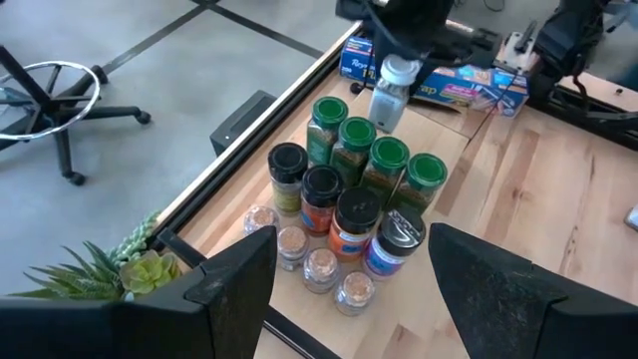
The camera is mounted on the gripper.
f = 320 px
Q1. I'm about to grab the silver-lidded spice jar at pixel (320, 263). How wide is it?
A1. around 0.037 m

